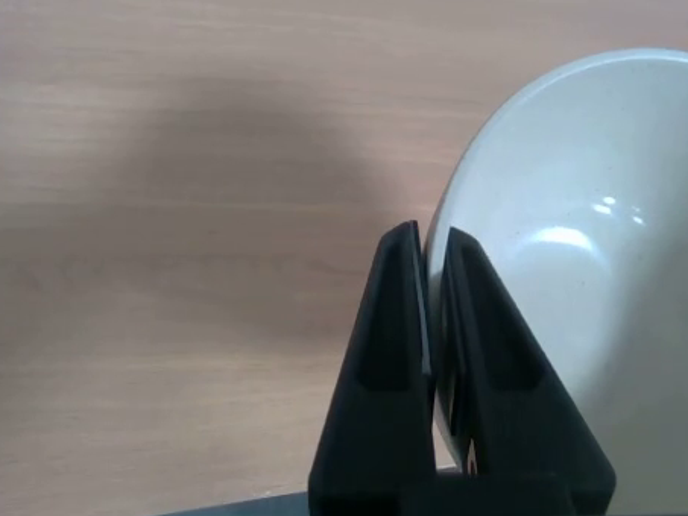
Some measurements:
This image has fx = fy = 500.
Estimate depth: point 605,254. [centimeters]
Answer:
I'd say 17.5 cm.
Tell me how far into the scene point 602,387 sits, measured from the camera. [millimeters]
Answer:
Around 171 mm.
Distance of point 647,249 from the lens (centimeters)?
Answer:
About 17.2 cm.
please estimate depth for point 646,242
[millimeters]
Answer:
172 mm, roughly.
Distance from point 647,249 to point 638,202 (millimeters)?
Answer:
18 mm
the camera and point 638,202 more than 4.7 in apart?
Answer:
yes
